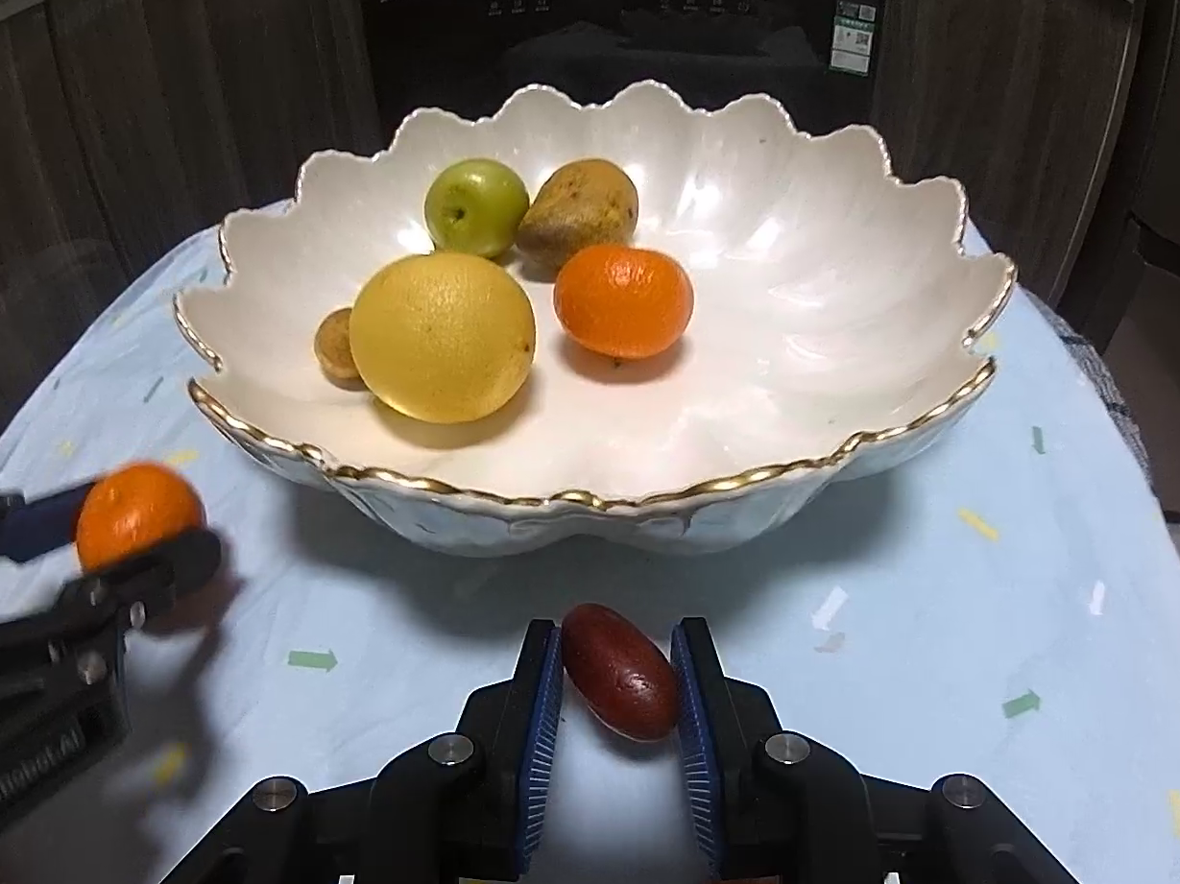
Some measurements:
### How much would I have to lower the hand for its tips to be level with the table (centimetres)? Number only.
1.6

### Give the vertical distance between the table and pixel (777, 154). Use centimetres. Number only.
4.7

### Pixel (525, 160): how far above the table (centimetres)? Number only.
3.7

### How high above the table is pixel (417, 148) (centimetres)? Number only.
5.7

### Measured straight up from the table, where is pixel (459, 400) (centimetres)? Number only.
2.8

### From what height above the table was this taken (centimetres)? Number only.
13.9

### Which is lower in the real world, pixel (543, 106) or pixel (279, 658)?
pixel (279, 658)

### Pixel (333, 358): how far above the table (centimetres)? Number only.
2.6

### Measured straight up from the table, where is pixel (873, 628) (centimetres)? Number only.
0.0

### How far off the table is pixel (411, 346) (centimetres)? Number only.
4.5

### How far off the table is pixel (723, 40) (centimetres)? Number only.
6.0

